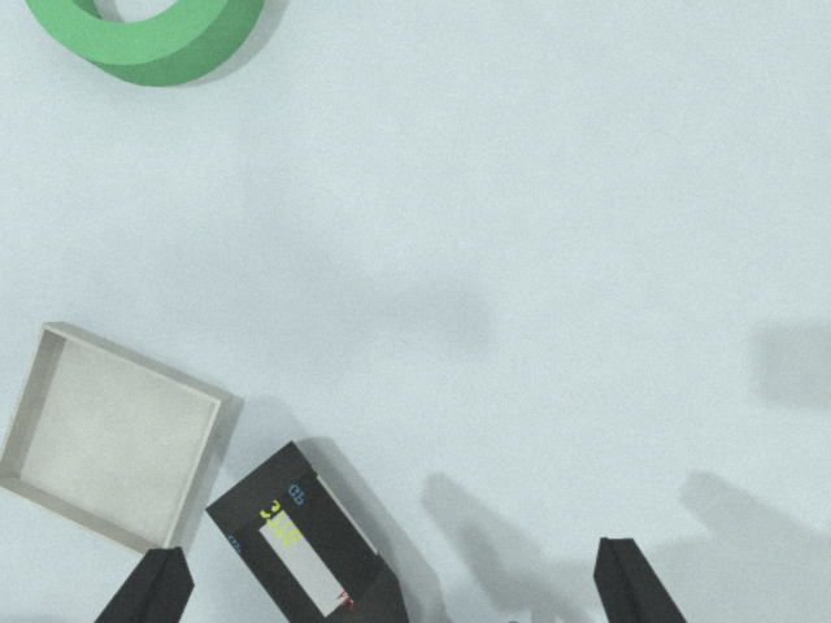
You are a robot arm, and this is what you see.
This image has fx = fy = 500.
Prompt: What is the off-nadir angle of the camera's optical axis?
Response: About 7 degrees

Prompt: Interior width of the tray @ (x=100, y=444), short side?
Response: About 8 centimetres

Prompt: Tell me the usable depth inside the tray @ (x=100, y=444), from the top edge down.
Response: About 1 centimetre

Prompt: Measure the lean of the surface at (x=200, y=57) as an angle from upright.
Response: About 0 degrees

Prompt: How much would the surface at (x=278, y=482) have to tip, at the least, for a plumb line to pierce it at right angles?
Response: About 48 degrees

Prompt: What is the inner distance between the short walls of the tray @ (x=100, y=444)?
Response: About 9 centimetres

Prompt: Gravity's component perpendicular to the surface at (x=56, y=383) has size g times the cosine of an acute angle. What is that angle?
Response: About 0 degrees

